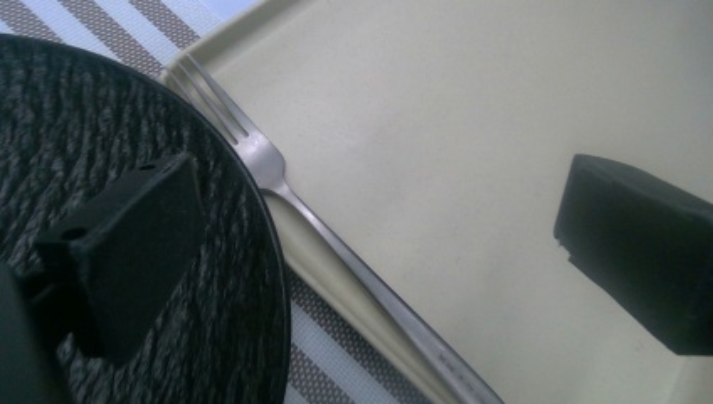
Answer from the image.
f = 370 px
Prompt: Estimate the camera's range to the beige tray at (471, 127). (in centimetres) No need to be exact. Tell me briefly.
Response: The depth of the beige tray at (471, 127) is 18 centimetres.

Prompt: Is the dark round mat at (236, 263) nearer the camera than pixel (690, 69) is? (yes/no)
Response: yes

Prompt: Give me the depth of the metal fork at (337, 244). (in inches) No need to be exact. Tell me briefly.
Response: The metal fork at (337, 244) appears at a camera distance of 6 inches.

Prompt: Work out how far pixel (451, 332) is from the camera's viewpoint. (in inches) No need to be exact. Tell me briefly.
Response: Relative to the camera, pixel (451, 332) sits at a depth of 6 inches.

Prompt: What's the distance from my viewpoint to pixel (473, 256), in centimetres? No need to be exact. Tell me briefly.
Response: The depth of pixel (473, 256) is 16 centimetres.

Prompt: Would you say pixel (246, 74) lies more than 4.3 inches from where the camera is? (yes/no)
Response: yes

